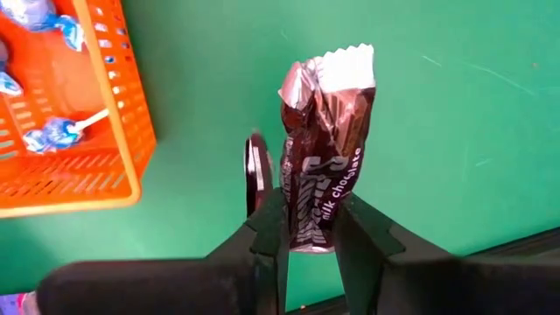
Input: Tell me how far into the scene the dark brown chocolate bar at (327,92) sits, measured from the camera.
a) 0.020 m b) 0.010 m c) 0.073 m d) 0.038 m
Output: c
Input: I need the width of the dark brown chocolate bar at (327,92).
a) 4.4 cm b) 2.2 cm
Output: b
